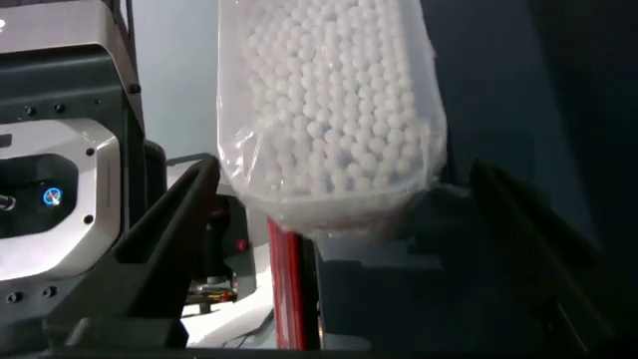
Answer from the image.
How far does the camera sit from point 51,271? (in cm) Format: JSON

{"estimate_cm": 26.3}

Point 119,179 to point 51,271, how far? (in cm) Format: JSON

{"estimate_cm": 8.8}

between point 236,297 and point 74,111 which is further from camera
Format: JSON

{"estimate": "point 236,297"}

How far away does point 459,285 sit from the point where this was shot? (in cm) Format: JSON

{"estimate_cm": 15.3}

If I'm looking through this camera, how far away is point 500,304? (in cm) Format: JSON

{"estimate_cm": 14.8}

What is the Euclidean distance between point 459,285 and point 236,297? (in cm) Format: JSON

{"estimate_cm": 82.6}

Find the depth of point 119,179. (in cm) Format: JSON

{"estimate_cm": 29.3}

Give me the depth of point 50,136. (in cm) Format: JSON

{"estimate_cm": 28.5}

